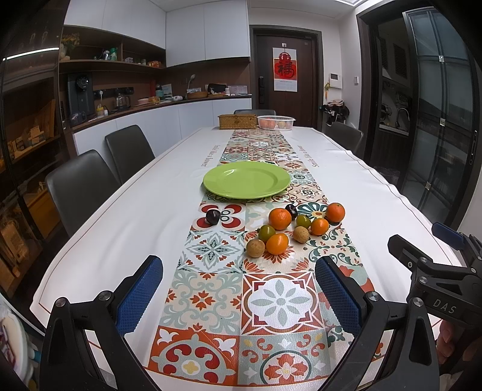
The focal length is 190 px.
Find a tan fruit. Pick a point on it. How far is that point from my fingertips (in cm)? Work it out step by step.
Where the fingertips would meet: at (238, 252), depth ≈ 13.1 cm
Tan fruit: at (255, 247), depth ≈ 25.7 cm
Forward = object depth - fingertip depth = 25.7 - 13.1 = 12.6 cm
Right of the fingertips ≈ 2.4 cm
Down from the fingertips ≈ 2.7 cm
Straight-line distance = √(forward² + right² + down²) = √(12.6² + 2.4² + 2.7²) = 13.1 cm
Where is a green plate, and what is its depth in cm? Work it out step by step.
Pixel: (245, 180)
Edge pixels: (203, 180), (290, 180)
Apparent size = 290 - 203 = 87 px
Physical size ≈ 21.7 cm
Depth = focal length · physical size / apparent size = 190 · 21.7 / 87 = 47.4 cm
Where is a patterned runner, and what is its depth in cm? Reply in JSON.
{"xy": [230, 327], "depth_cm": 17.8}
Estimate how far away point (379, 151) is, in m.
1.714
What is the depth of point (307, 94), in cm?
215.7
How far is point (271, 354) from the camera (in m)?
0.146
